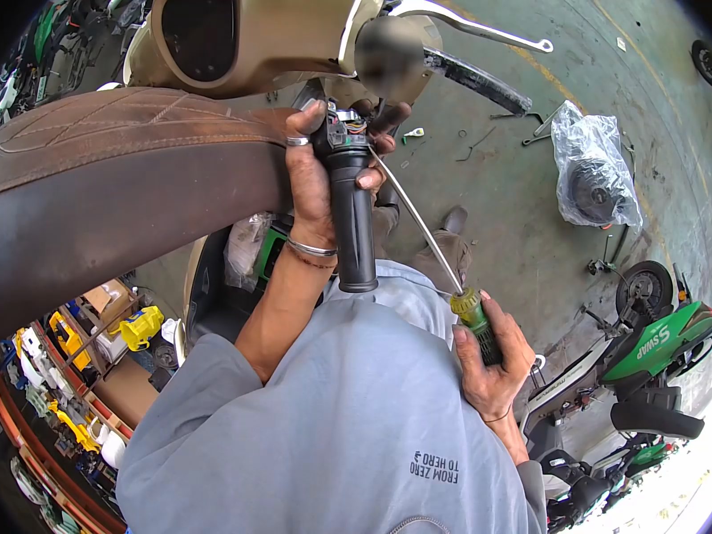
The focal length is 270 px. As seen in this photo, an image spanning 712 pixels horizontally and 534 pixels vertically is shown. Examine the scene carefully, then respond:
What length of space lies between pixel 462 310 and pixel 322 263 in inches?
5.43

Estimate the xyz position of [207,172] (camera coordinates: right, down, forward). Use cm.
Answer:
(-9.1, -5.9, 14.4)

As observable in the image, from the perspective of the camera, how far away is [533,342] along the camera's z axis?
1462 mm

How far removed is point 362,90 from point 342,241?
61.0 cm

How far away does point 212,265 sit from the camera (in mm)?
758

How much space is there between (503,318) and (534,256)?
4.191ft

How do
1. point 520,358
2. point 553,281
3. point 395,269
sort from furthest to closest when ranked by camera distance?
point 553,281 → point 395,269 → point 520,358

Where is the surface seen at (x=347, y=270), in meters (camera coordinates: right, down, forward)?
(-0.007, 0.003, 0.228)

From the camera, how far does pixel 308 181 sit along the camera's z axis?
0.21 meters

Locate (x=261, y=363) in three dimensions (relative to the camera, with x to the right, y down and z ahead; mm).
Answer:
(-121, 121, 317)

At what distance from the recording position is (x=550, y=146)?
0.94 metres

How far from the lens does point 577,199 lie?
957 mm

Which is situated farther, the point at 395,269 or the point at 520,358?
the point at 395,269

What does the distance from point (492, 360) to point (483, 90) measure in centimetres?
25.3

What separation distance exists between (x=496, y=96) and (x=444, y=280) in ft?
1.53

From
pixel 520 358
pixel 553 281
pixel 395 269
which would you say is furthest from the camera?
pixel 553 281

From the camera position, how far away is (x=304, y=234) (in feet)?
0.81

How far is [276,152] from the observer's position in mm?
220

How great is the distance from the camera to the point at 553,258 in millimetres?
1208

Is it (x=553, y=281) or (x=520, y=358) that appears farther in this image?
(x=553, y=281)

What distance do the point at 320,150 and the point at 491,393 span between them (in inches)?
10.75

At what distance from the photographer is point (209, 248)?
0.73 metres
